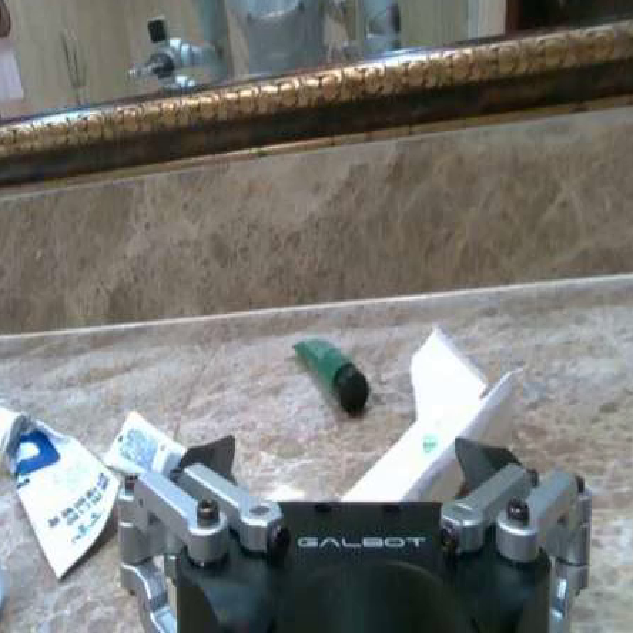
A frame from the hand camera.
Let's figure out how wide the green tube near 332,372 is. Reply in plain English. Just about 2.9 cm.
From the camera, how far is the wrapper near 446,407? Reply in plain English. Somewhere near 29.6 cm.
